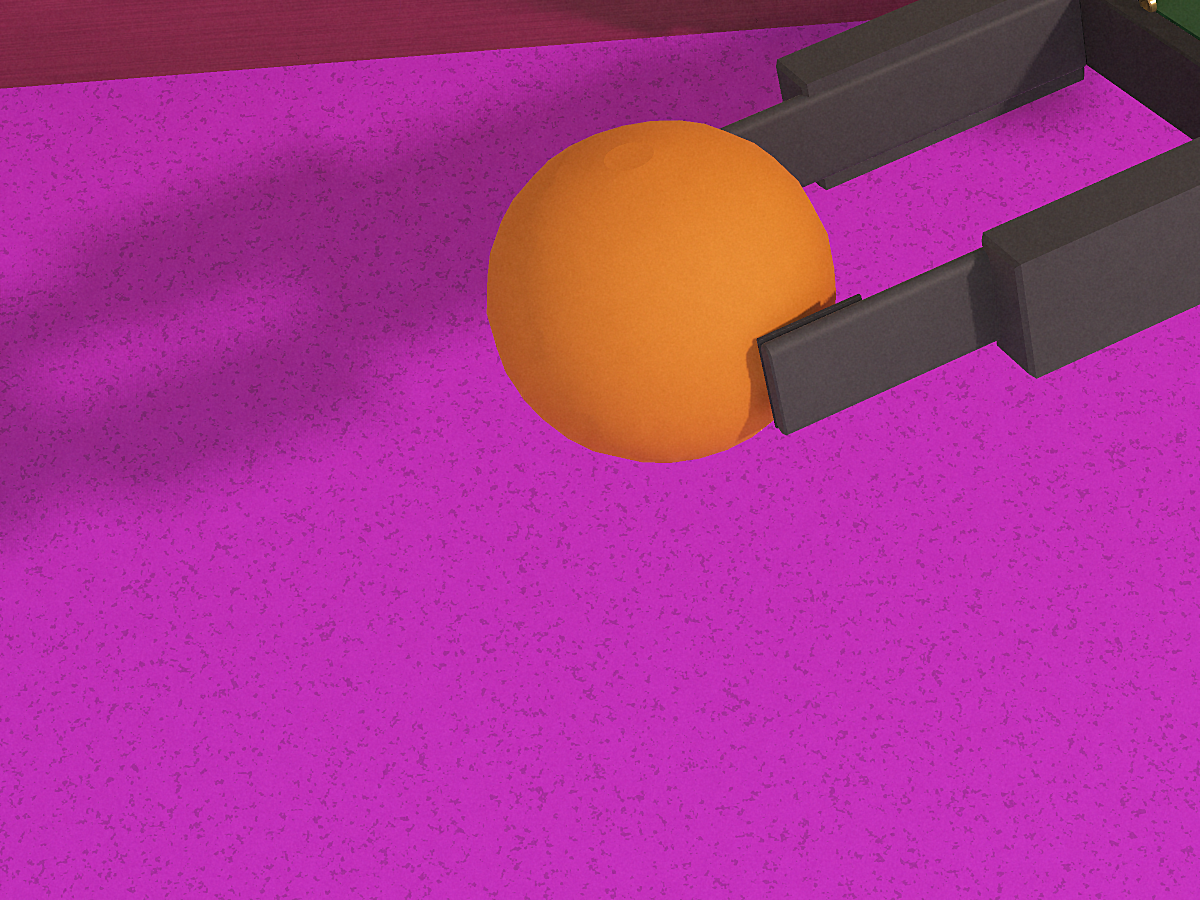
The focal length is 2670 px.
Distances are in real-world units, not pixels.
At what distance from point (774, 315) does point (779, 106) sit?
0.08m

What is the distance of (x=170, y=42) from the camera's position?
867mm

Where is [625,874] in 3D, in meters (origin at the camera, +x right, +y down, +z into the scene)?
(0.007, 0.118, 0.743)

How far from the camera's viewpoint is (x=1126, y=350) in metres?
0.83

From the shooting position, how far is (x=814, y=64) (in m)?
0.58

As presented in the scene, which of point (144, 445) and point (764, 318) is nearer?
point (764, 318)

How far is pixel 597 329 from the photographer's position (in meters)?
0.51

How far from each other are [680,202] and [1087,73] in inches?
15.82

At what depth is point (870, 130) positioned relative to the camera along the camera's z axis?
23.18 inches

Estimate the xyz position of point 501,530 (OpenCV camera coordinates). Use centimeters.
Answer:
(-2.9, 2.4, 79.6)

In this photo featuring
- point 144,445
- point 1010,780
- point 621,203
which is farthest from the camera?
point 144,445

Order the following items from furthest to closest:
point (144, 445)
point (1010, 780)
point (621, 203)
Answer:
point (144, 445), point (1010, 780), point (621, 203)

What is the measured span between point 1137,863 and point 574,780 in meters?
0.16

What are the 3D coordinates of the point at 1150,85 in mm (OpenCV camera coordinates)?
(119, -79, 580)

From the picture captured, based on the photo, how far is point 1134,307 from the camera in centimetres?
52.6

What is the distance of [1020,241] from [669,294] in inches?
2.71

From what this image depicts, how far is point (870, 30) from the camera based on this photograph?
1.934 feet

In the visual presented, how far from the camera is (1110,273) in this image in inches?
20.41

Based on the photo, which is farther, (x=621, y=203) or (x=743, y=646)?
(x=743, y=646)

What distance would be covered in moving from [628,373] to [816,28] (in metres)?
0.40

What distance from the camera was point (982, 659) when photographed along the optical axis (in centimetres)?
77.4

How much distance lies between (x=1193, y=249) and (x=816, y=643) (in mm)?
276
